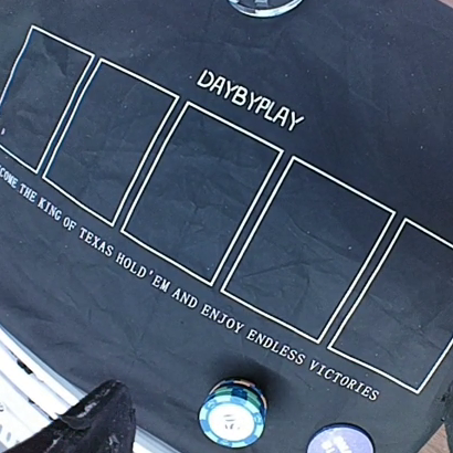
In the photo, the purple disc at pixel [340, 448] is found to the right of the gripper.
The gripper, to aim squarely at the purple disc at pixel [340, 448], must move in the image down.
Measured along the approach axis, the fingertips are short of the purple disc at pixel [340, 448] by 0.08 metres.
